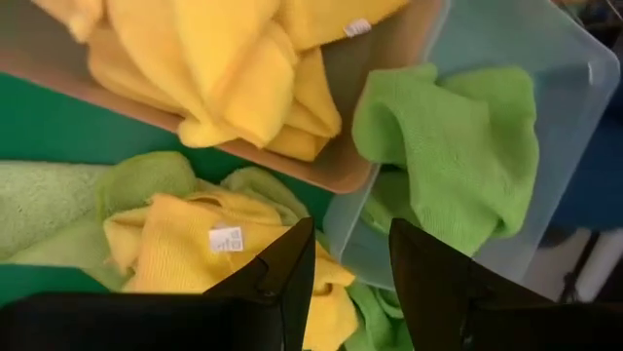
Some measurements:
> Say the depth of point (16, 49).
About 19.4 cm.
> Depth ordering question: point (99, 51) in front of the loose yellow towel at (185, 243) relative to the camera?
Yes.
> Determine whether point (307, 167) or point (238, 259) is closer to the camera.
Point (238, 259).
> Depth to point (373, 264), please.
About 26.6 cm.
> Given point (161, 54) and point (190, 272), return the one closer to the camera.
Point (161, 54).
